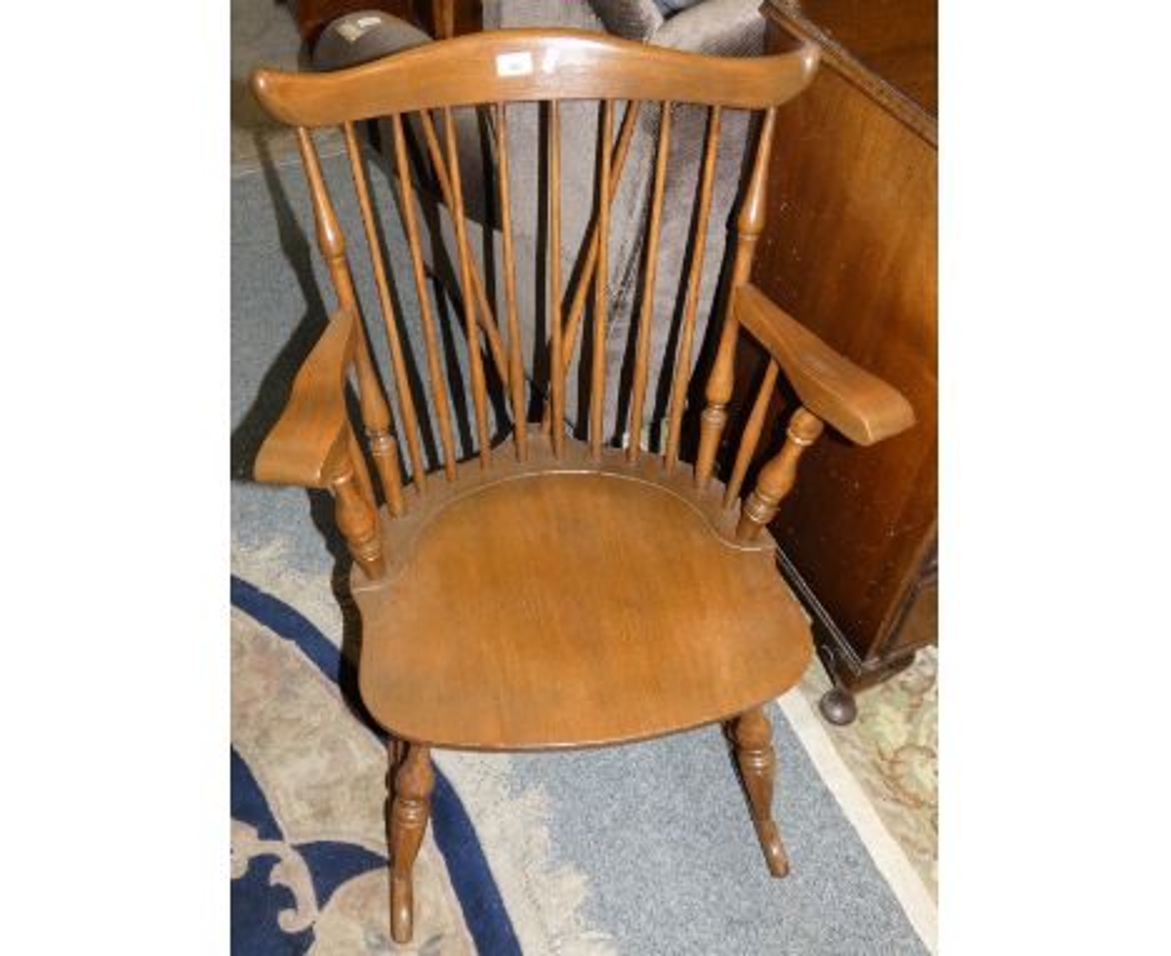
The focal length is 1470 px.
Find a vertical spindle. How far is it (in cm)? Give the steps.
Pixel: (349, 301)
Edges: (299, 126), (399, 511)
Size in pixels = sqrt((399 - 299)^2 + (511 - 126)^2) = 398 px
True size ≈ 43.8 cm
Depth = focal length * true size / size in pixels = 1470 * 43.8 / 398 = 161.8 cm
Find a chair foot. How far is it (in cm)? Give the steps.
Pixel: (406, 832)
Edges: (399, 942), (414, 744)
Size in pixels = sqrt((414 - 399)^2 + (942 - 744)^2) = 199 px
True size ≈ 23.0 cm
Depth = focal length * true size / size in pixels = 1470 * 23.0 / 199 = 169.9 cm
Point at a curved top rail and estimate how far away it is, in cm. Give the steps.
Pixel: (529, 76)
Edges: (253, 86), (814, 66)
Size in pixels = sqrt((814 - 253)^2 + (86 - 66)^2) = 561 px
True size ≈ 56.9 cm
Depth = focal length * true size / size in pixels = 1470 * 56.9 / 561 = 149.1 cm
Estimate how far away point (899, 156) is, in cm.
154.0
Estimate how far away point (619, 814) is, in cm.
193.8
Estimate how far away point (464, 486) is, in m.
1.731
